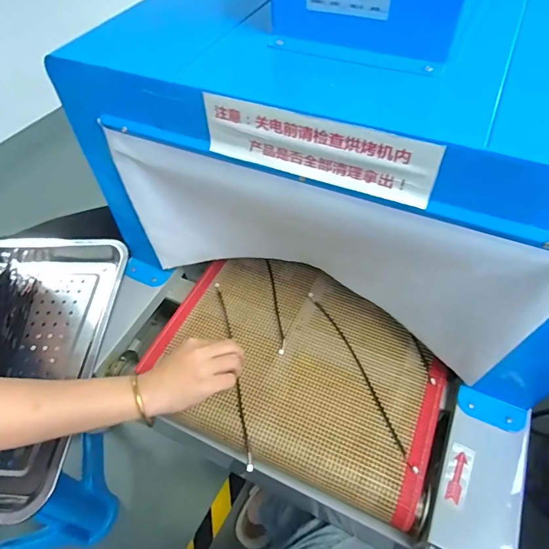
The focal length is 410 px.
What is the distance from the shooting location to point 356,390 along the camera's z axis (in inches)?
21.26

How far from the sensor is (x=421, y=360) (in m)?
0.564

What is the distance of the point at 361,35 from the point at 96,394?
45.9 centimetres

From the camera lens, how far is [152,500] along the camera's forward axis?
100.3 centimetres

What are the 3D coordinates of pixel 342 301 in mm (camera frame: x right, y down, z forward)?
(104, 41, 634)

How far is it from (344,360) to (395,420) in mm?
99

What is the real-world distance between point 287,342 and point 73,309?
323 millimetres

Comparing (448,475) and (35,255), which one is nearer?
(448,475)

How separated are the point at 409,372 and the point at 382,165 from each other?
1.051 feet

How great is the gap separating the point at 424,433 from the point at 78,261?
1.906ft

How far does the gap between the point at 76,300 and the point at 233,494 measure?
637mm

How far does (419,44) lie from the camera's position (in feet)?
1.246

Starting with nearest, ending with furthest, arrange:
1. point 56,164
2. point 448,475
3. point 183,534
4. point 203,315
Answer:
point 448,475 < point 203,315 < point 183,534 < point 56,164

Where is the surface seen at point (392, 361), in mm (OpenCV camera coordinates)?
(162, 121, 569)

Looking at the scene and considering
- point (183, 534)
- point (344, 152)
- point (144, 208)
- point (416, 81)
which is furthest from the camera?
point (183, 534)

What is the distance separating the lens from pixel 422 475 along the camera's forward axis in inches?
18.42

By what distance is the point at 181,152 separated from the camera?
49.7 centimetres

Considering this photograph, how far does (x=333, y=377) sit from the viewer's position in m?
0.555

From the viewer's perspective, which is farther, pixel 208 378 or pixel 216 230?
pixel 216 230

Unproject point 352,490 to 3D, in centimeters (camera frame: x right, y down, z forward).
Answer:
(9.0, 25.1, 48.0)

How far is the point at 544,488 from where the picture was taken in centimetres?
93.8

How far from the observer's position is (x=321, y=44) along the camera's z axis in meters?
0.416

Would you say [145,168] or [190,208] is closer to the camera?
[145,168]
